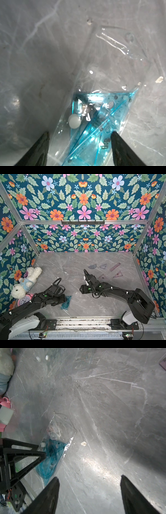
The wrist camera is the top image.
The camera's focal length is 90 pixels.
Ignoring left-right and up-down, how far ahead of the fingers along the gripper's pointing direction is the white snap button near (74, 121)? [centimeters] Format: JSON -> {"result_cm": 0.7}
